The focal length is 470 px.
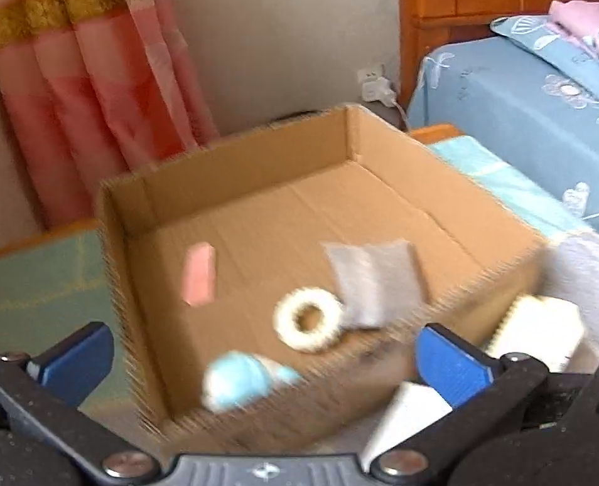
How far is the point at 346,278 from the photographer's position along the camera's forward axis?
317mm

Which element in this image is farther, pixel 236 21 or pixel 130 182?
pixel 236 21

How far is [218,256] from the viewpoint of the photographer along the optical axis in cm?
37.7

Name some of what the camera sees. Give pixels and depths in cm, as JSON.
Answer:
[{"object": "pink strip", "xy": [201, 273], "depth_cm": 36.1}]

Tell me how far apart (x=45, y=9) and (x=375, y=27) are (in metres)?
0.918

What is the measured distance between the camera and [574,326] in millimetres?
242

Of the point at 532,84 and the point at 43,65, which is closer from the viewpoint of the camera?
the point at 43,65

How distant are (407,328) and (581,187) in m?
0.687

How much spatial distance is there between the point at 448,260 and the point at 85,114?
589mm

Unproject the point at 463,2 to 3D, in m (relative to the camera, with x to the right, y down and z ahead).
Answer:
(0.431, -0.609, 1.035)

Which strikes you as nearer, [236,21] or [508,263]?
[508,263]

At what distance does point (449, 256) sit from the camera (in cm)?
34.7

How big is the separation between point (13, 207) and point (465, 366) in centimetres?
66.9

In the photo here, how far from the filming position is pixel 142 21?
0.653m

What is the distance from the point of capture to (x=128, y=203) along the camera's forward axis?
0.385m

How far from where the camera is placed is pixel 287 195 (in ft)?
1.434

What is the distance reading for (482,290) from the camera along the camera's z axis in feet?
0.805

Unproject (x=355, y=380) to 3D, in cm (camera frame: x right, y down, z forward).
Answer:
(2.9, 7.1, 23.3)
